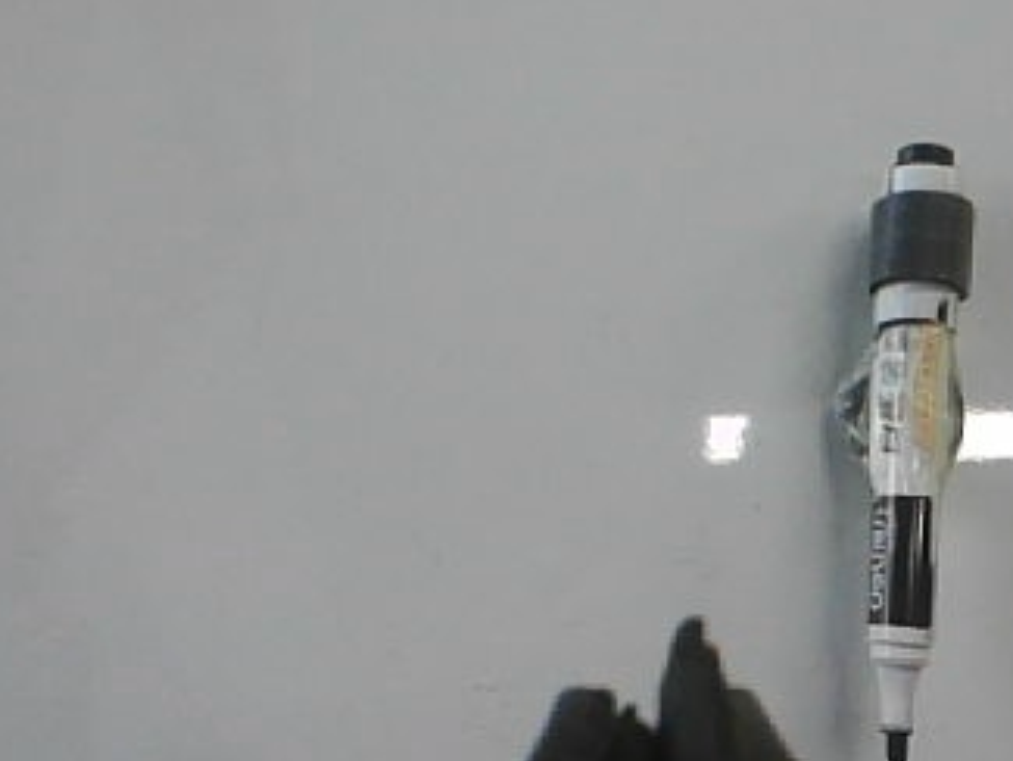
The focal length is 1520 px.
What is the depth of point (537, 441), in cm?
35.6
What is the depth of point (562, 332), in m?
0.359
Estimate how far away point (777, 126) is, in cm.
36.4
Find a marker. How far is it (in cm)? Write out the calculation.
Position in the image: (908, 460)
Edges: (866, 455), (951, 457)
Size in pixels = sqrt((951 - 866)^2 + (457 - 455)^2) = 85 px
Actual size: about 1.8 cm
Distance = focal length * actual size / size in pixels = 1520 * 1.8 / 85 = 32.2 cm
